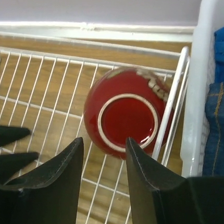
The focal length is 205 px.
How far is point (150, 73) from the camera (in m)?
0.218
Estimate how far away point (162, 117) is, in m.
0.200
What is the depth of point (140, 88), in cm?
20.3
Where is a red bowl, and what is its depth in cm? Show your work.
Location: (124, 117)
Edges: (111, 155), (135, 68)
Apparent size = sqrt((135 - 111)^2 + (155 - 68)^2) = 90 px
Physical size: about 9.6 cm
Depth = focal length * physical size / apparent size = 205 * 9.6 / 90 = 21.9 cm
